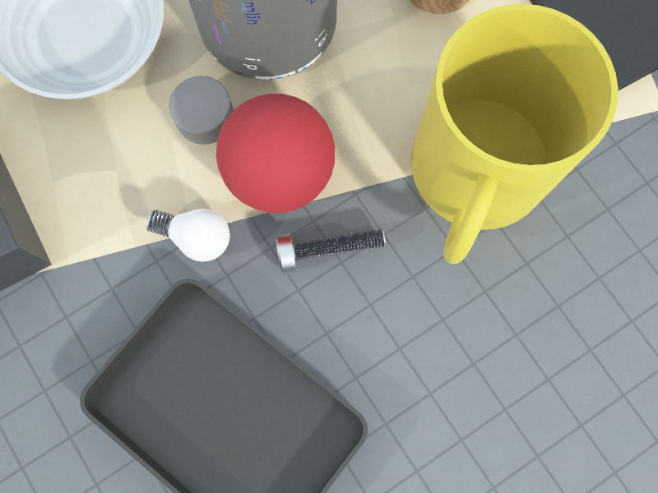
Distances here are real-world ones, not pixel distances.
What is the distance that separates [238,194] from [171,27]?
0.140 metres

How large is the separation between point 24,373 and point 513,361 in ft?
0.918

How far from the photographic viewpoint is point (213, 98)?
16.58 inches

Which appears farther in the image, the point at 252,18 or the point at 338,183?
the point at 338,183

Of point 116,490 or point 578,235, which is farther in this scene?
point 578,235

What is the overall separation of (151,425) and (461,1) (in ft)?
1.041

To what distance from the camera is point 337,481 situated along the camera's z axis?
15.39 inches

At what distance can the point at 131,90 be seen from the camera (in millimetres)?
444

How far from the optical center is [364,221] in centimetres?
42.5

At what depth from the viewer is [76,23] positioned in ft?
1.478

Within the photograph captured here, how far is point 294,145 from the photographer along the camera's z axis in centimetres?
36.8

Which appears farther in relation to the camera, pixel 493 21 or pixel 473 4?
pixel 473 4

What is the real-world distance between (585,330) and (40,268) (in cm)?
31.9

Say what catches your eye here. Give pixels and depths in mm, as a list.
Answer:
- cylinder (200, 108): 420 mm
- bolt (325, 247): 406 mm
- mug (512, 113): 436 mm
- tray (220, 403): 398 mm

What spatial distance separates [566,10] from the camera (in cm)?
44.7

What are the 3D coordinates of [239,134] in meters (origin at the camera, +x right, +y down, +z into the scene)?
(-0.047, -0.059, 0.371)

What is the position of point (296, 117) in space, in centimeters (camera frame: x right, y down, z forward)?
(-1.7, -6.8, 37.2)

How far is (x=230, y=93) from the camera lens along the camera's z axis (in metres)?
0.444
